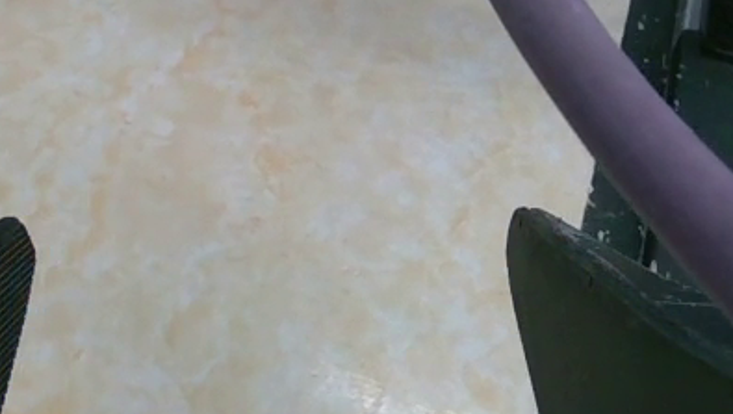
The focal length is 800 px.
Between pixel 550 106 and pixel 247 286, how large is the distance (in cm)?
23.1

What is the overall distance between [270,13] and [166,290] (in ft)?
0.700

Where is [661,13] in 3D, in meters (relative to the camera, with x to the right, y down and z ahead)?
(0.212, -0.141, 0.598)

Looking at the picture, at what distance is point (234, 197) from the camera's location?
0.446m

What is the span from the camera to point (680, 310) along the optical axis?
0.099m

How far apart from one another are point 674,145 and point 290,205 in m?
0.389

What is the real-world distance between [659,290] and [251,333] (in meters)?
0.318

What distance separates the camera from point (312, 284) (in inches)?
16.75

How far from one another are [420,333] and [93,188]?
7.57 inches

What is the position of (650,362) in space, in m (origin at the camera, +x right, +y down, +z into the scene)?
(0.031, 0.017, 0.094)

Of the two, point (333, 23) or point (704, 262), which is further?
point (333, 23)

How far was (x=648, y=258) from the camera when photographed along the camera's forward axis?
0.473m

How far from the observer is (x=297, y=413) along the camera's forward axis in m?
0.388

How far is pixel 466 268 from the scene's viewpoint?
44.6 cm

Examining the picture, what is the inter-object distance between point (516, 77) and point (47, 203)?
304 mm

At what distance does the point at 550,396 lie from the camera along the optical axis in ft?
0.411

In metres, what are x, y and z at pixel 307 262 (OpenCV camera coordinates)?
(-0.033, 0.029, 0.431)

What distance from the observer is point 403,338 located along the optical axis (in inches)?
16.46

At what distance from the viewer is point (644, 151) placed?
2.61 inches
